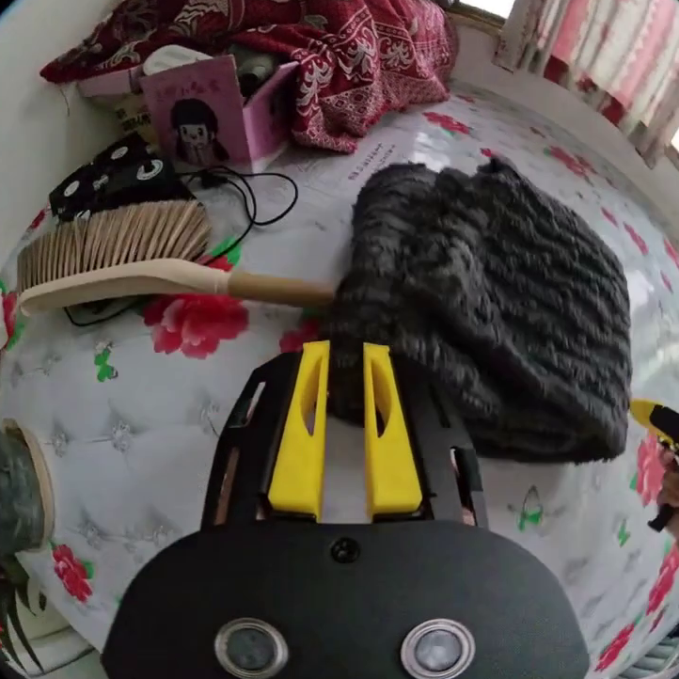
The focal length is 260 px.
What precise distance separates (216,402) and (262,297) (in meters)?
0.123

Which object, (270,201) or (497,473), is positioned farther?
(270,201)

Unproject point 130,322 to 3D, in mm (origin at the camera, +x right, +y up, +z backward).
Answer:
(-284, 25, -295)

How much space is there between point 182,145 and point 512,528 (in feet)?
2.576

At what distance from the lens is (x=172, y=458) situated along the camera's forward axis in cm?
23.7

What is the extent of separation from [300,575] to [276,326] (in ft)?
0.913

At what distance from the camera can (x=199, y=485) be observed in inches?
9.00

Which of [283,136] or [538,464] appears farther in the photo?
[283,136]

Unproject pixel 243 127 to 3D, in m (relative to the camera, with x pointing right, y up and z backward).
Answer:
(-0.161, 0.344, -0.335)

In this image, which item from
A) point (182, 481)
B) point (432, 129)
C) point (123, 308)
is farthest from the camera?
point (432, 129)

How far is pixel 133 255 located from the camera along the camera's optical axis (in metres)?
0.252

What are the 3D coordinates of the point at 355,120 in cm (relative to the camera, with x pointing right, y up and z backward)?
(2.9, 46.9, -45.5)

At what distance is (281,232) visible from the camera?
36.6 centimetres

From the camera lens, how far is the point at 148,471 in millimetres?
228

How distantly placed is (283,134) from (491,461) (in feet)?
2.105

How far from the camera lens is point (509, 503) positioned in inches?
9.13

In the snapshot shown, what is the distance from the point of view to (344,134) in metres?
0.473

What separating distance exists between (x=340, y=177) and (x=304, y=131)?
113 millimetres

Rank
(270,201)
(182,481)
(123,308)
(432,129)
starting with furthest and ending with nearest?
(432,129) > (270,201) > (123,308) > (182,481)

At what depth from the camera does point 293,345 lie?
296 mm

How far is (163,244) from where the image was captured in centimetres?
26.4

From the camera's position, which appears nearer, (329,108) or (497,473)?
(497,473)

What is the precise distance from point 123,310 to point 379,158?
0.545 metres
